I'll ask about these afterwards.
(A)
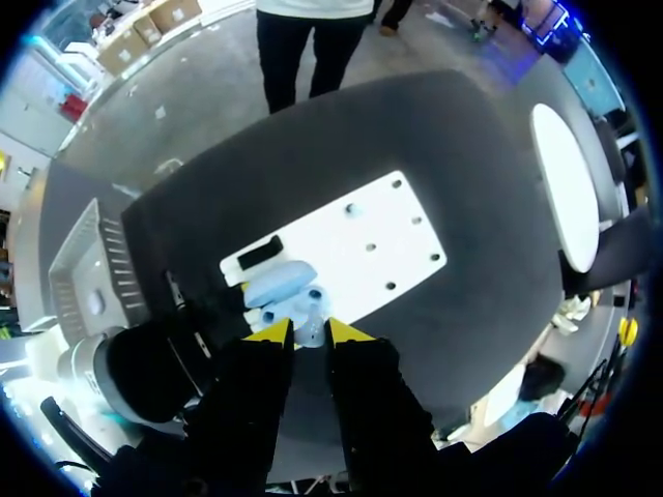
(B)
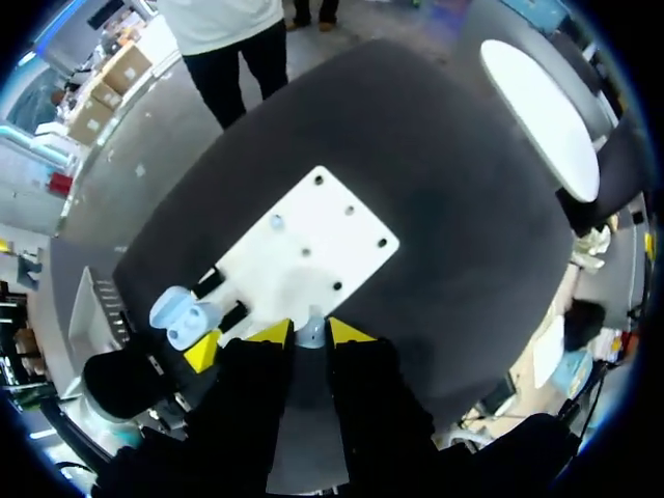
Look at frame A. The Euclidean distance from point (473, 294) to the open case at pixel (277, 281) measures 0.33 metres.
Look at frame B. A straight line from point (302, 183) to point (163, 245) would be 0.27 metres long.
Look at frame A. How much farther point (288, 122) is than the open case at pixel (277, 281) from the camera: 0.19 metres.
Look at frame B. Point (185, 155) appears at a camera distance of 1.22 metres.
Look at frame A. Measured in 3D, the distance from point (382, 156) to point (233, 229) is 0.25 metres.
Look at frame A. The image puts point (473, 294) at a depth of 0.28 metres.
